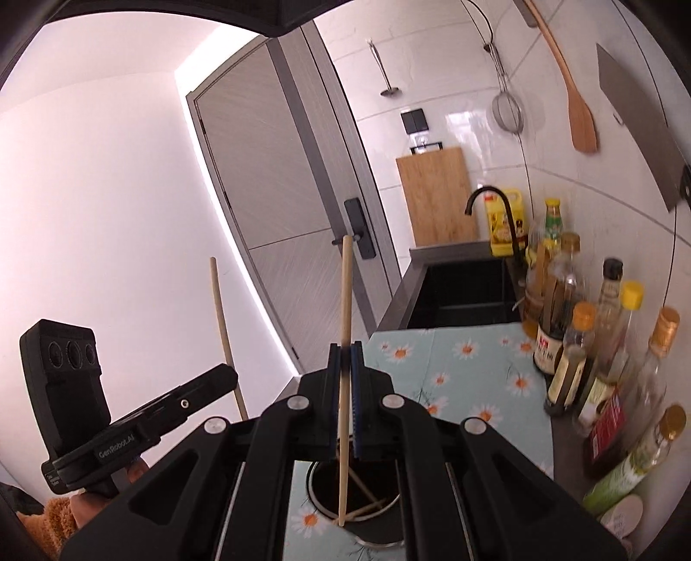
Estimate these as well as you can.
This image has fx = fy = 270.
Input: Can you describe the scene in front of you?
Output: I'm in a kitchen with a counter, a black sink and a row of bottles along the tiled wall on the right. My black gripper is over a dark round container, with a thin wooden stick between its fingers. On the left, a hand holds another black gripper near a second wooden stick, and there is a grey door behind.
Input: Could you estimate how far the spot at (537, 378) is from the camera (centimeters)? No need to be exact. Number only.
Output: 37
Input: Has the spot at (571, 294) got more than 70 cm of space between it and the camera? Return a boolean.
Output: false
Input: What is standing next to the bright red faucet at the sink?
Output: The faucet is black, not red, and a yellow container stands next to it.
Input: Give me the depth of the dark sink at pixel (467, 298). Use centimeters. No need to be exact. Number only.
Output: 96
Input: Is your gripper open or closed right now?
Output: It is closed around a thin wooden stick.
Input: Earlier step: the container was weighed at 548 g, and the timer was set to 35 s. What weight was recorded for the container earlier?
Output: 548 g
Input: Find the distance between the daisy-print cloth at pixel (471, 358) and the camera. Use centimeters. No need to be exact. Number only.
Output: 49
